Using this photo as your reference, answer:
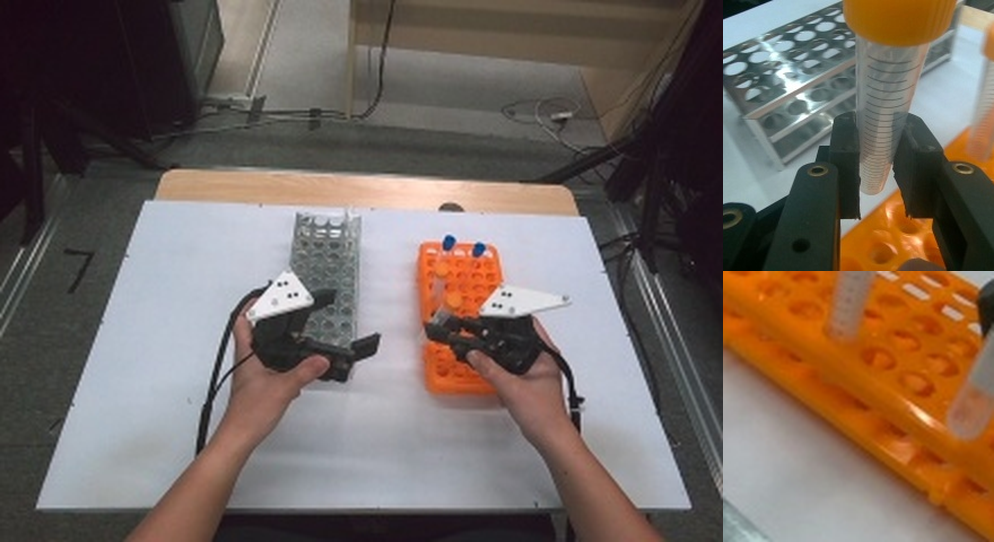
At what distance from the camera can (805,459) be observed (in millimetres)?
272

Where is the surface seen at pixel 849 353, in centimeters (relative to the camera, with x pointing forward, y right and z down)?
(25.9, -0.4, -2.5)

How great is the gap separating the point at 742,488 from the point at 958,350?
0.410 ft

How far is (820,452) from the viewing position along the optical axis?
0.277 meters

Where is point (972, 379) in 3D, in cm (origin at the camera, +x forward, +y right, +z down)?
(21.0, 4.2, -1.1)

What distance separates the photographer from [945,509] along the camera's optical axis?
10.58 inches

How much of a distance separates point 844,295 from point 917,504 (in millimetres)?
102

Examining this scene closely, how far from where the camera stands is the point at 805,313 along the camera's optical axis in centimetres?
28.1

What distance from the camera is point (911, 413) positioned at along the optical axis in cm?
24.1

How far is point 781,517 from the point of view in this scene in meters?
0.247

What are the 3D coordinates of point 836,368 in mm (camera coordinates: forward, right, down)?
(255, -10, -17)

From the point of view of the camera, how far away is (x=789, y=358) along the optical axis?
289mm

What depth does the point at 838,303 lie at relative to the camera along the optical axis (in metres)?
0.247

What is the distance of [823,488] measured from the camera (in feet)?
0.859

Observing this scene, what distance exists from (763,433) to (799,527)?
0.054 meters
